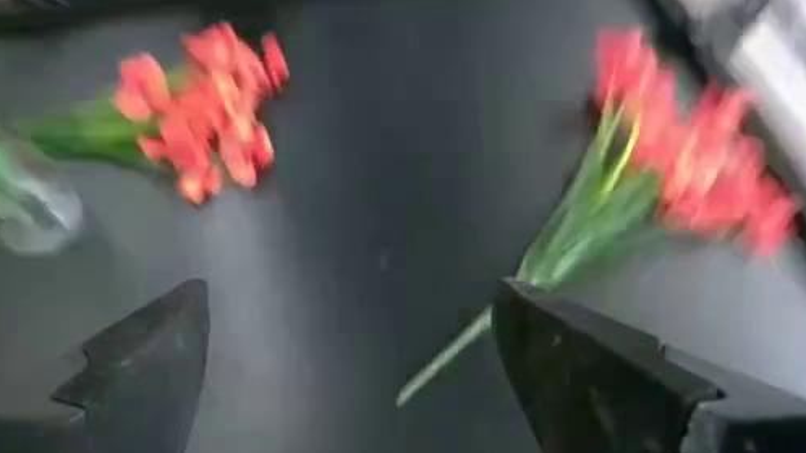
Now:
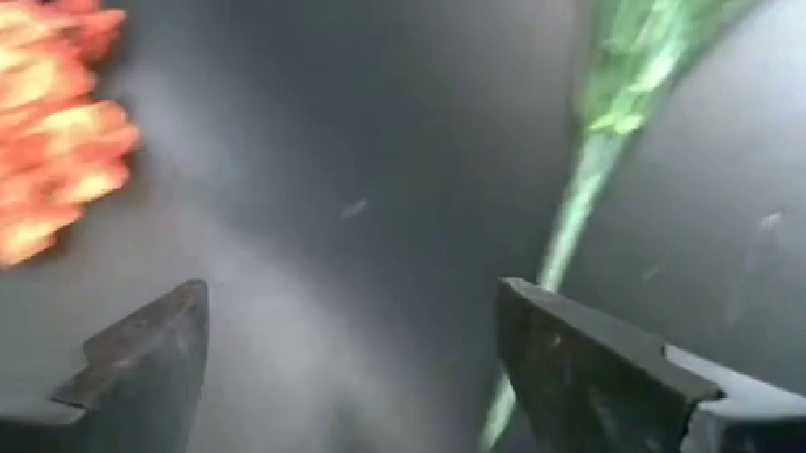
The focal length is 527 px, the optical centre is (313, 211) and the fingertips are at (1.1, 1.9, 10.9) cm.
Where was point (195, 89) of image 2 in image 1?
[314, 141]
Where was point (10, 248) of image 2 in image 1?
[182, 190]
